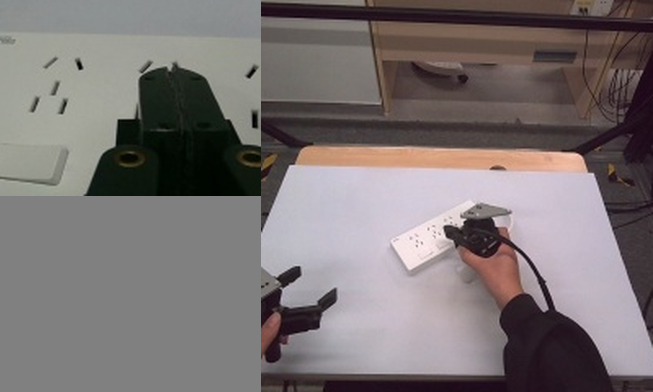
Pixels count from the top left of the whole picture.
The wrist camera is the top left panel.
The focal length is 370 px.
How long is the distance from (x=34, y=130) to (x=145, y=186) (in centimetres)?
9.1

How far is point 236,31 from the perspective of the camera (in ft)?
0.648

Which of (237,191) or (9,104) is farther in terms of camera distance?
(9,104)

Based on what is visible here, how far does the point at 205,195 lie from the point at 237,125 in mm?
61

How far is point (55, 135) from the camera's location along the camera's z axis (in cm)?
14.4

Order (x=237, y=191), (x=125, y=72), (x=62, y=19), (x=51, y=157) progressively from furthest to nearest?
(x=62, y=19) > (x=125, y=72) > (x=51, y=157) > (x=237, y=191)

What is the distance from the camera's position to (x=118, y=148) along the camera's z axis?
0.076 metres

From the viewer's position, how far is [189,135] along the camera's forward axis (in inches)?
3.05

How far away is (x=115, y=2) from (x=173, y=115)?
0.519ft

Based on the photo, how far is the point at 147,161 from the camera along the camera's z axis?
0.238ft

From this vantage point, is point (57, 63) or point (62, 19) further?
point (62, 19)

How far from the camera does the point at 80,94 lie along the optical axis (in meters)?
0.154

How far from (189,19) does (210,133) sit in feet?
0.466

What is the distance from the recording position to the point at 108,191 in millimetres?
63

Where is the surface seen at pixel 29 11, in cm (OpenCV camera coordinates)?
(-6.4, -5.6, 23.4)

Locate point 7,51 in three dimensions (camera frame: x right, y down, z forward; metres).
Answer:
(-0.059, -0.022, 0.177)

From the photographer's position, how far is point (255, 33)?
195 mm
